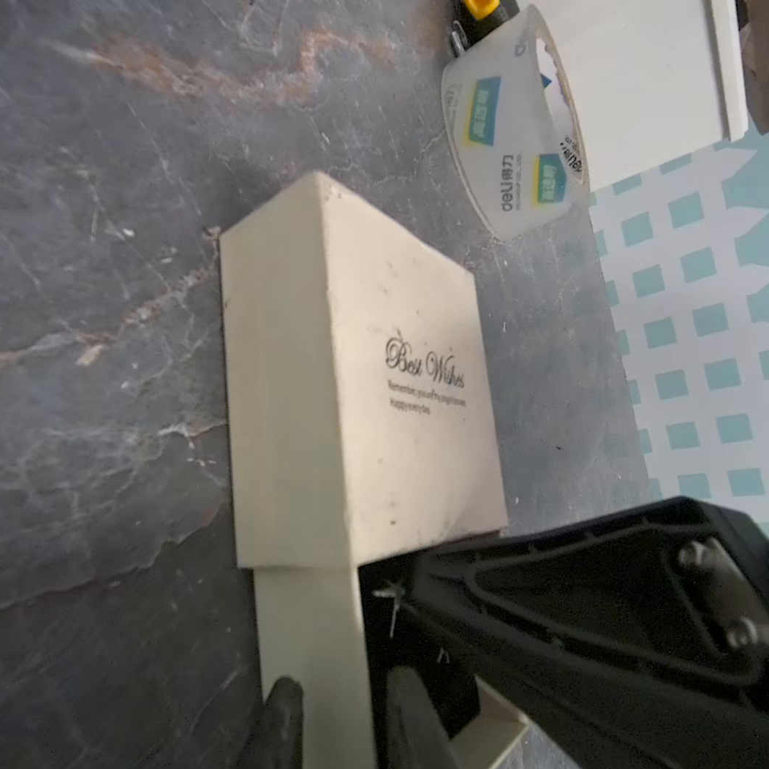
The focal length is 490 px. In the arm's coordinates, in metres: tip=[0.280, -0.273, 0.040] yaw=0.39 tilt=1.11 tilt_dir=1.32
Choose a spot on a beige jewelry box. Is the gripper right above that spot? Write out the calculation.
Beige jewelry box: at (362, 436)
Spot straight below the gripper: (342, 703)
Gap right in the picture ≈ -0.001 m
Gap up in the picture ≈ 0.049 m
Picture right, in the arm's axes = (cos(yaw), sin(yaw)) = (cos(0.39), sin(0.39)) = (0.925, 0.380)
Picture up, in the arm's axes = (-sin(yaw), cos(yaw)) = (-0.380, 0.925)
Move = gap right * picture right + gap up * picture up = -0.001 * (0.925, 0.380) + 0.049 * (-0.380, 0.925) = (-0.020, 0.045) m
Goal = tip + move = (0.280, -0.273) + (-0.020, 0.045) = (0.260, -0.228) m
Distance to move = sqrt((-0.020)^2 + 0.045^2) = 0.049 m
Lined up (within 0.02 m)? 0.049 >= 0.02, so no
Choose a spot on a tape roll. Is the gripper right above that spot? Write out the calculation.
Tape roll: at (509, 107)
Spot straight below the gripper: (342, 703)
Gap right in the picture ≈ 0.118 m
Gap up in the picture ≈ 0.243 m
Picture right, in the arm's axes = (cos(yaw), sin(yaw)) = (cos(0.39), sin(0.39)) = (0.925, 0.380)
Picture up, in the arm's axes = (-sin(yaw), cos(yaw)) = (-0.380, 0.925)
Move = gap right * picture right + gap up * picture up = 0.118 * (0.925, 0.380) + 0.243 * (-0.380, 0.925) = (0.017, 0.270) m
Goal = tip + move = (0.280, -0.273) + (0.017, 0.270) = (0.297, -0.003) m
Distance to move = sqrt(0.017^2 + 0.270^2) = 0.271 m
Lined up (within 0.02 m)? 0.271 >= 0.02, so no
